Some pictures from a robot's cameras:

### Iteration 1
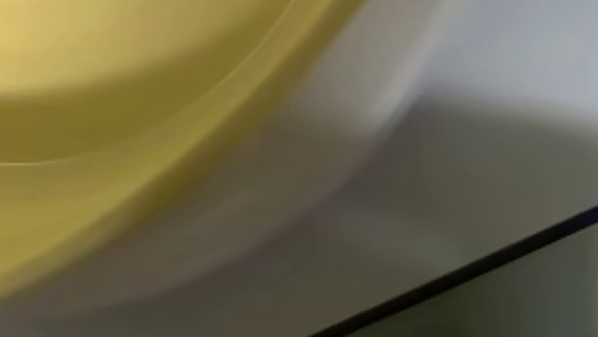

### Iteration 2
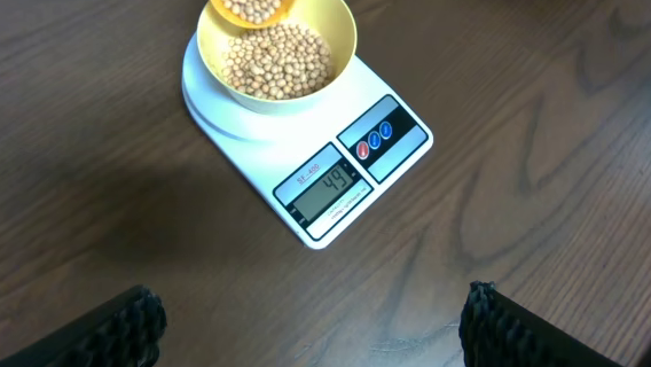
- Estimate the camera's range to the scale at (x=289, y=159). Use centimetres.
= 31.3
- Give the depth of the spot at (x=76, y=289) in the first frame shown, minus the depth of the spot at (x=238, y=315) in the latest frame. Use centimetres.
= -18.5

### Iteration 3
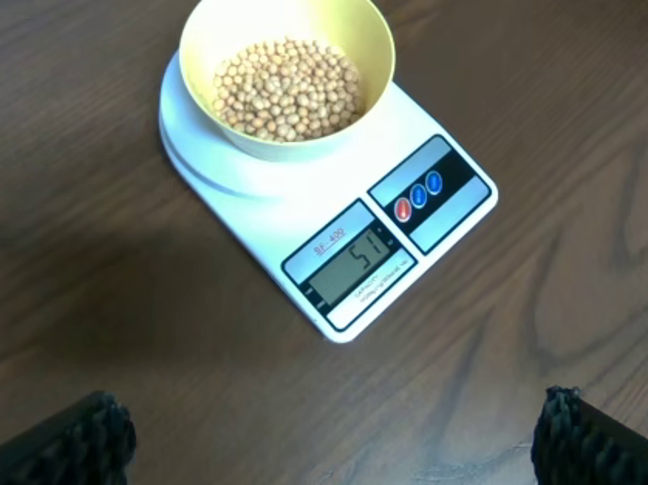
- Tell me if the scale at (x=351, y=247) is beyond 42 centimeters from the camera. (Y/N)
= N
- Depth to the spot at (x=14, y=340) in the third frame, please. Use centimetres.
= 30.6
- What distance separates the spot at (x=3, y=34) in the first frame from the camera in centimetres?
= 9.5
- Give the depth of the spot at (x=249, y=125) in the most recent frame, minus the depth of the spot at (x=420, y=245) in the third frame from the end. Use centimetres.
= 19.9
